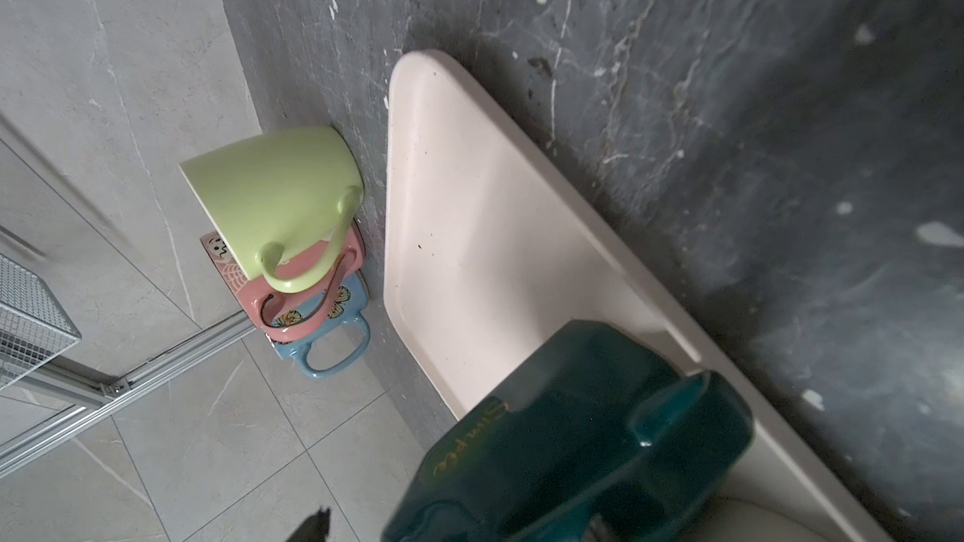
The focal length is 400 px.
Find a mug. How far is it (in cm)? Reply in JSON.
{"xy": [276, 187], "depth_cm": 26.1}
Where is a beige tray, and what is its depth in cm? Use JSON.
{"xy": [505, 258], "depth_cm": 19.4}
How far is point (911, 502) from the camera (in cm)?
10.2
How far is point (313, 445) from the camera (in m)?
0.78
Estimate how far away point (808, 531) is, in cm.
12.8
